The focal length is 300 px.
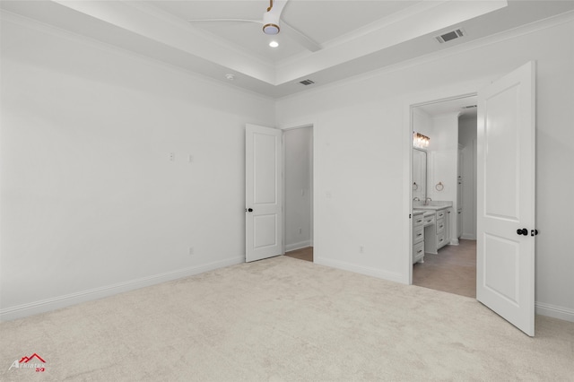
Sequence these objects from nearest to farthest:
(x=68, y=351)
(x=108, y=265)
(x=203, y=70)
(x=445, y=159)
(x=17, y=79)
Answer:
(x=68, y=351), (x=17, y=79), (x=108, y=265), (x=203, y=70), (x=445, y=159)

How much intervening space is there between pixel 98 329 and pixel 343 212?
333 centimetres

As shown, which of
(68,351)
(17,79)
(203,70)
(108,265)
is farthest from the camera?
(203,70)

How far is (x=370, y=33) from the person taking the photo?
366cm

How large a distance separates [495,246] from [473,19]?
2228 mm

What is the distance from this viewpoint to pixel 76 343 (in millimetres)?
2418

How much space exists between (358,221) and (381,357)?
2.39 m

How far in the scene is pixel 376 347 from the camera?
235 centimetres

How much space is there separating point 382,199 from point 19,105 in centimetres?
425

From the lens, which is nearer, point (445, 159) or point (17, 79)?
point (17, 79)

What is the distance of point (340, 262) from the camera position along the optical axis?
4.64 metres

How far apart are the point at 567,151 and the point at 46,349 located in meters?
4.83

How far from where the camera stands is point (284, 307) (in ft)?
10.3

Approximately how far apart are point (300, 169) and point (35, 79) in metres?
4.42

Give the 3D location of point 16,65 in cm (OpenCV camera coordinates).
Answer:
(-264, -123, 293)

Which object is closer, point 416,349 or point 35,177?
point 416,349

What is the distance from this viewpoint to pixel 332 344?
2.39 meters

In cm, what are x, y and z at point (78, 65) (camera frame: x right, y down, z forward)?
(-230, -139, 330)

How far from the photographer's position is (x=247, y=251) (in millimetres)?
4988

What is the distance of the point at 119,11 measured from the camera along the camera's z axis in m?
3.07

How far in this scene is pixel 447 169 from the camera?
6.83m

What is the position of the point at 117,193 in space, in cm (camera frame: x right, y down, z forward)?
(-203, 3, 359)
